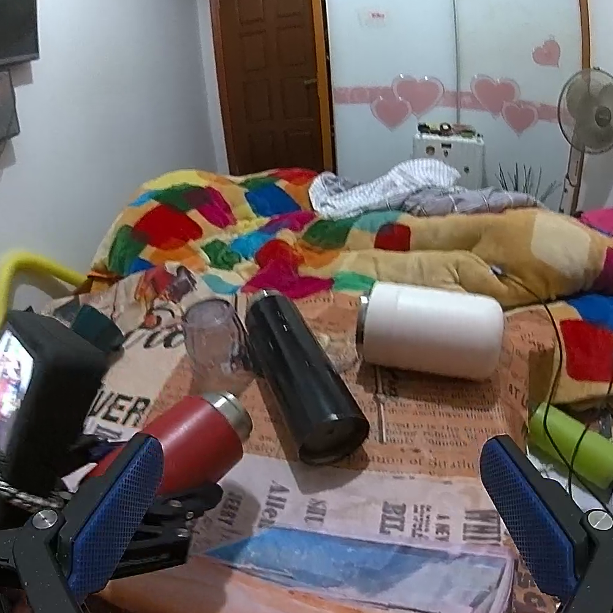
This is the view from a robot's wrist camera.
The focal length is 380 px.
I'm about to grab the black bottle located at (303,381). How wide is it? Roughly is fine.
around 0.06 metres
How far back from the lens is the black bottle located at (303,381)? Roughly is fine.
around 0.31 metres
